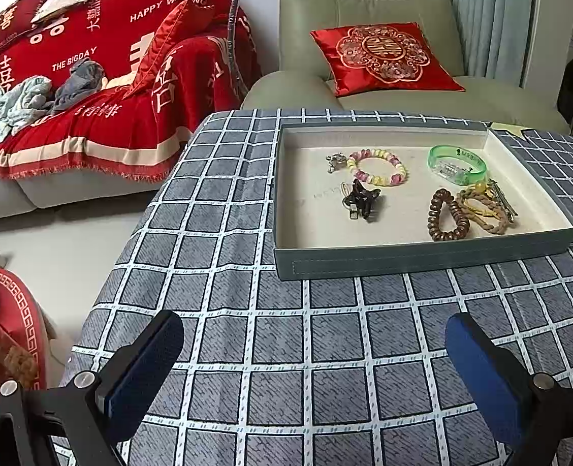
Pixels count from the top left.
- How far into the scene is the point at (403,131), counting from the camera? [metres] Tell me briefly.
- Estimated at 0.366 metres.
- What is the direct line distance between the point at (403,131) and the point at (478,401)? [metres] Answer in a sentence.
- I get 0.358 metres.
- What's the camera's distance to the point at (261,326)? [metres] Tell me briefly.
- Roughly 0.211 metres from the viewpoint.
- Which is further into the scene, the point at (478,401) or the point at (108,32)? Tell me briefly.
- The point at (108,32).
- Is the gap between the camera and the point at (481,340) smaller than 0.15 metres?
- yep
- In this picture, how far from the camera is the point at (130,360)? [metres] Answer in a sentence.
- I'd estimate 0.078 metres.
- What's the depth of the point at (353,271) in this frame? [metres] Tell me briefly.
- Roughly 0.230 metres from the viewpoint.
